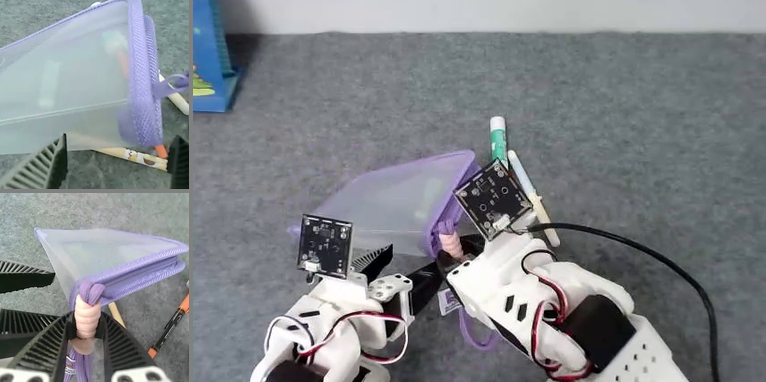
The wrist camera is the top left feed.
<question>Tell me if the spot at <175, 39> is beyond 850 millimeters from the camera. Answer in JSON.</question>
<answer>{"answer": false}</answer>
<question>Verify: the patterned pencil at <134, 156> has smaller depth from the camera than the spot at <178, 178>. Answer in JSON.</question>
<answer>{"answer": false}</answer>
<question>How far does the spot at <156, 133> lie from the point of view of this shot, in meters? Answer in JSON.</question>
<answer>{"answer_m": 0.120}</answer>
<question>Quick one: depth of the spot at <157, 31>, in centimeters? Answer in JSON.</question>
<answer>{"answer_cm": 37.5}</answer>
